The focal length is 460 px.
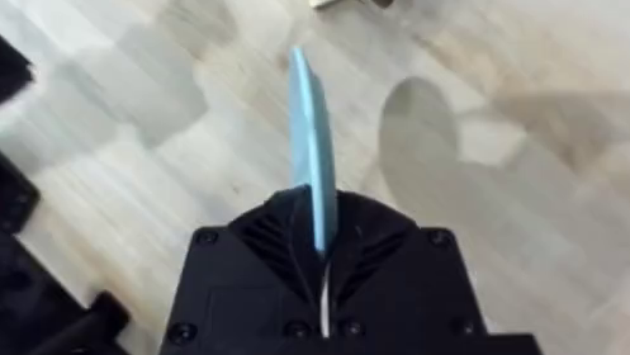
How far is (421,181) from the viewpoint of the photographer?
40.3cm

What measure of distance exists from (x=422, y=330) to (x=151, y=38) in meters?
0.432

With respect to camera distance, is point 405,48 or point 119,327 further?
point 119,327

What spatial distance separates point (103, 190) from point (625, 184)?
49.4 centimetres

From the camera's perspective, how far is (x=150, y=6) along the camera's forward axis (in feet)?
1.496

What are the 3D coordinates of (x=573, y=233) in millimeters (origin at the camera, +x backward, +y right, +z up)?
(-373, 209, -46)

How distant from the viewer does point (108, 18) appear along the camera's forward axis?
0.473 m

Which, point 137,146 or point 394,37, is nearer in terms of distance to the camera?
point 394,37

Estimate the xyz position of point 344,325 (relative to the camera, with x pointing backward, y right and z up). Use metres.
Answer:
(-0.117, 0.007, -0.037)

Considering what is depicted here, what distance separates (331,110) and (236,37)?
0.115 metres

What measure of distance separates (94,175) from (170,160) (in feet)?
0.323

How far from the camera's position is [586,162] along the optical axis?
14.24 inches

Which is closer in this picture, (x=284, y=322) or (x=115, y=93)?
(x=284, y=322)

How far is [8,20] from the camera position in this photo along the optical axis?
1.678 ft

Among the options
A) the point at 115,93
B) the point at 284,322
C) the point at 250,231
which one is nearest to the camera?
the point at 284,322

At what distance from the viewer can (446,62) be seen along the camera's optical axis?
381 mm

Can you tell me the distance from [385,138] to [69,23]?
35.6 centimetres

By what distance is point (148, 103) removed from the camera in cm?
47.3

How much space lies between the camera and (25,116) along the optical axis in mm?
524

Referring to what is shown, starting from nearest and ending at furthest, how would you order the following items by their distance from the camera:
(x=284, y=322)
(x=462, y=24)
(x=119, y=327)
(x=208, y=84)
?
(x=284, y=322) → (x=462, y=24) → (x=208, y=84) → (x=119, y=327)

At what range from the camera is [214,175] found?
46.3 centimetres

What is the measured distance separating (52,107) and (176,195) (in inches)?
7.00

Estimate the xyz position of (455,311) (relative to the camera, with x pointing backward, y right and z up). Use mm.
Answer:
(-120, 36, -35)
